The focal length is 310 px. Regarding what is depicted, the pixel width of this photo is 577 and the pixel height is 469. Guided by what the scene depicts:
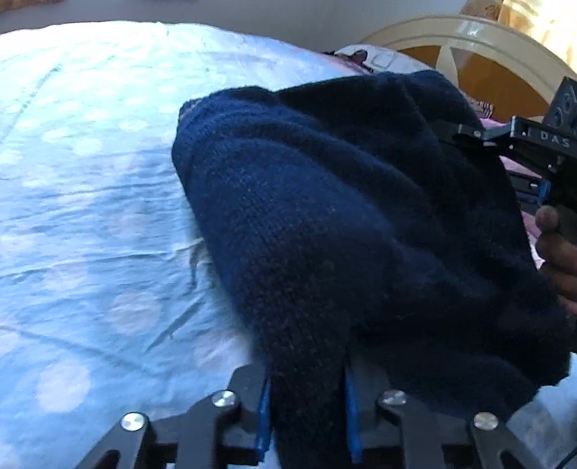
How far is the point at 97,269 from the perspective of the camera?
168 millimetres

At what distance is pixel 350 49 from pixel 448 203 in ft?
3.981

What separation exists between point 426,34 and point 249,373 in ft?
5.259

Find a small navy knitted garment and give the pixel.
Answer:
[358, 233]

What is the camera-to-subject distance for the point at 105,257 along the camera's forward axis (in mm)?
177

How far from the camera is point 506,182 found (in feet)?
0.604

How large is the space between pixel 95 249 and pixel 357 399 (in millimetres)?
187

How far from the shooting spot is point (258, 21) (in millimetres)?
1646

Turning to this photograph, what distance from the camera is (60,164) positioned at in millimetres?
219

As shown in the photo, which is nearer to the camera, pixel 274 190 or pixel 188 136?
pixel 274 190

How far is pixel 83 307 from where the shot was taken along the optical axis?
147 millimetres

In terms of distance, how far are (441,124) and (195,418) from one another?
0.231 meters

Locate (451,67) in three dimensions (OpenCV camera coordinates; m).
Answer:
(0.692, -0.756, 1.053)

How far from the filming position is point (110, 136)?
0.269m

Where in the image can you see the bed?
[45,223]

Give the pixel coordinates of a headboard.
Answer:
(477, 49)

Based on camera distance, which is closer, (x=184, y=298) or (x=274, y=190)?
(x=274, y=190)

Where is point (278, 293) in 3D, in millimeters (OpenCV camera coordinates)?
(-4, 20, 102)

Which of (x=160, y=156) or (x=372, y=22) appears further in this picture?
(x=372, y=22)

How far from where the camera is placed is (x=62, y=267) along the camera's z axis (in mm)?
158
